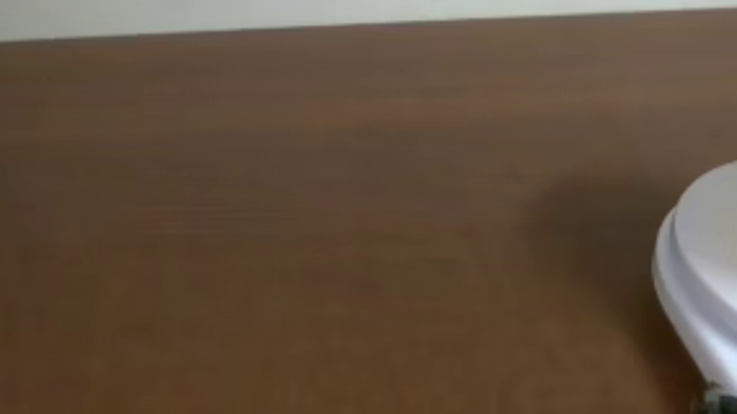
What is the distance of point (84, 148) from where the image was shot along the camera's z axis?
1.550 feet

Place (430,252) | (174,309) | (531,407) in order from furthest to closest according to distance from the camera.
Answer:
(430,252)
(174,309)
(531,407)

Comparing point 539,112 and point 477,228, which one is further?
point 539,112

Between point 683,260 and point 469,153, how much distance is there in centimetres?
15.6

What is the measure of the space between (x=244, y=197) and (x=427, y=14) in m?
0.26

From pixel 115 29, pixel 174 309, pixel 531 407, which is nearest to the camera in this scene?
pixel 531 407

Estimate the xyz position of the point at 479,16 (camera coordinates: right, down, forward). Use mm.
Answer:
(83, -144, 634)

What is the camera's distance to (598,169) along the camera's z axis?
18.20 inches

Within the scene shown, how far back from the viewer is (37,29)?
59.7cm

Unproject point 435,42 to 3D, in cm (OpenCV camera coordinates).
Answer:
(4.7, -11.8, 60.0)

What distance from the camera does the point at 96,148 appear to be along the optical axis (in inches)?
18.60

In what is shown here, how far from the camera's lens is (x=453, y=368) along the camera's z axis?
1.117 feet

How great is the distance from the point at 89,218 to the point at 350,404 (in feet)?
0.58

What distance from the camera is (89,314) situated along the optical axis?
0.36 meters

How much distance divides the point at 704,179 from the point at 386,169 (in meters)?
0.16

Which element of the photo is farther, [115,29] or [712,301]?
[115,29]

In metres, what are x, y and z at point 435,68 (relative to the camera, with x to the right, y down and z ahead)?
(0.044, -0.094, 0.564)

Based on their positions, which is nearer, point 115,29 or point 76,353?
point 76,353

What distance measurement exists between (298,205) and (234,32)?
232 mm

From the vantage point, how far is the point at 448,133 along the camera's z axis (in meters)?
0.49

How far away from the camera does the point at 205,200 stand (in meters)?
0.43

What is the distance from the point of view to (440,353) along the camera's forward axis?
1.139 feet

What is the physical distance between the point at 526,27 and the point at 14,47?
377mm
